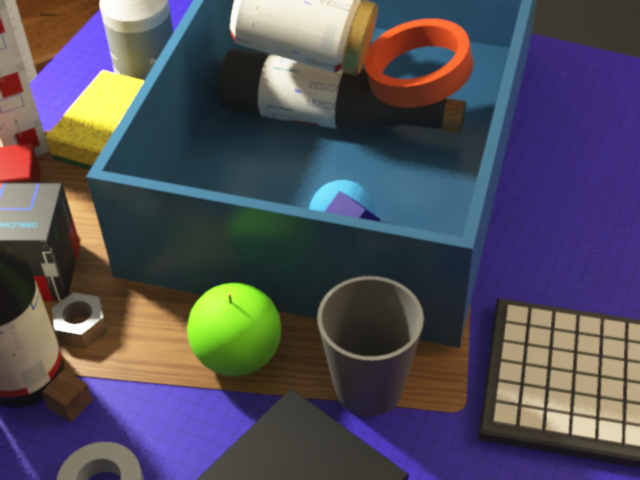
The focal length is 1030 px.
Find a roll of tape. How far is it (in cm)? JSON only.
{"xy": [427, 84], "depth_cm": 89.1}
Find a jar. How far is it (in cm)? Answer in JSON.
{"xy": [308, 30], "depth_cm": 87.9}
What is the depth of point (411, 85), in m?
0.893
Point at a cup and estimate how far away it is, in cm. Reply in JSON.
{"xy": [370, 331], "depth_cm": 79.2}
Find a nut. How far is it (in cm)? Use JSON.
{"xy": [74, 311], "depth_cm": 84.6}
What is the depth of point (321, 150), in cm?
97.7
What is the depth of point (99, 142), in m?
0.952
